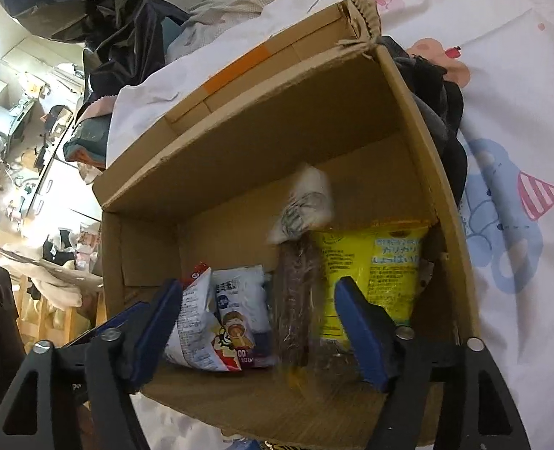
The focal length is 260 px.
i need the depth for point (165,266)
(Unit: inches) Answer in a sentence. Point (165,266) lies at roughly 11.0 in from the camera.
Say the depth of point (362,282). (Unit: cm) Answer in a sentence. Point (362,282) is at a depth of 14.3 cm.
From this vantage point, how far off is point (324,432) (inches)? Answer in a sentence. The depth of point (324,432) is 3.9 in.
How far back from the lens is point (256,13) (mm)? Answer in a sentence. The depth of point (256,13) is 554 mm.
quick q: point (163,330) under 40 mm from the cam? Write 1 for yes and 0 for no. 0
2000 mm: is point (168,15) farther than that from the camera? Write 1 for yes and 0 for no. 0
